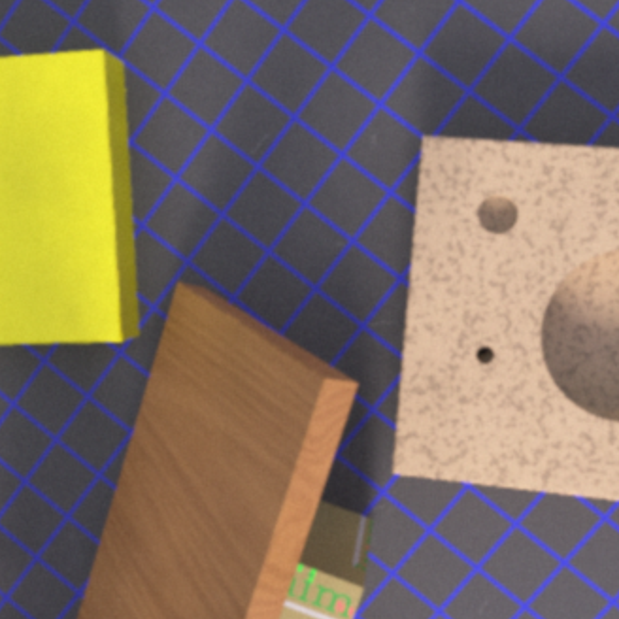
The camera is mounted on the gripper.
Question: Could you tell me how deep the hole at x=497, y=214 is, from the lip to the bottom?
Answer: 4 mm.

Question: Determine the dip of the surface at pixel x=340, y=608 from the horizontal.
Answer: 0°.

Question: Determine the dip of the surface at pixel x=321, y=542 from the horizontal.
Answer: 90°.

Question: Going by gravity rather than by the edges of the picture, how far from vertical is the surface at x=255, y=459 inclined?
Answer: 43°.

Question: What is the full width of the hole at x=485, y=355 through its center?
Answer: 5 mm.

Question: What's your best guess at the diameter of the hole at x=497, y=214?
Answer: 11 mm.

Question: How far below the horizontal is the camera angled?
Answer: 80°.

